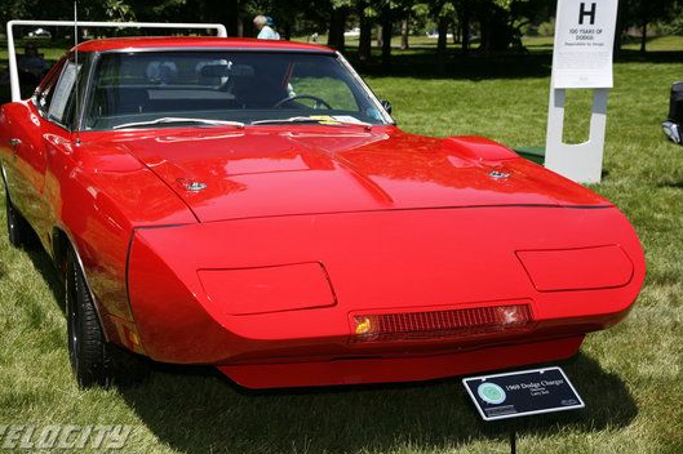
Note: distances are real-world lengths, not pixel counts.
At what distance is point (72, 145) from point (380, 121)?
1608 mm

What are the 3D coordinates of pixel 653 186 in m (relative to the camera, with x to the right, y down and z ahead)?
(3.06, -0.40, 8.07)

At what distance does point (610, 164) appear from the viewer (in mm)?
9455

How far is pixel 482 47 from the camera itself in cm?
4670

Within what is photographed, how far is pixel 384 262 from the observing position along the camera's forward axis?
8.41 ft

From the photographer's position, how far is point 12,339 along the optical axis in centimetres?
394

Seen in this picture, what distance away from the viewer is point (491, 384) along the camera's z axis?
241cm

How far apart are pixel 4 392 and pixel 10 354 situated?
48 cm

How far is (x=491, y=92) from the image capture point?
21189mm

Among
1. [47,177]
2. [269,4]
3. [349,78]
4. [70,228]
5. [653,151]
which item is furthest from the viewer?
[269,4]

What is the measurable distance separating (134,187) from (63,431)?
951 mm

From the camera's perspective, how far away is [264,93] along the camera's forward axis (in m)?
4.28

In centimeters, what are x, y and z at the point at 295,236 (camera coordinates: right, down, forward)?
(-15, 3, 260)

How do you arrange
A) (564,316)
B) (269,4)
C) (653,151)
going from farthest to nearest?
(269,4), (653,151), (564,316)

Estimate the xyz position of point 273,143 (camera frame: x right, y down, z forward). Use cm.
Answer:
(-30, -37, 364)

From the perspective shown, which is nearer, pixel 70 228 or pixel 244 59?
pixel 70 228

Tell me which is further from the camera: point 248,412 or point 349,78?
point 349,78

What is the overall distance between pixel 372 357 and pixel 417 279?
0.32 metres

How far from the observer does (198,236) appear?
2531 mm

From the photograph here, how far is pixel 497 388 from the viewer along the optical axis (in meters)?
2.40

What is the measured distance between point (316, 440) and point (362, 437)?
0.55ft

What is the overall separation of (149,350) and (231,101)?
6.32 ft

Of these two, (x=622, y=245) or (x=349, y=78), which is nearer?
(x=622, y=245)
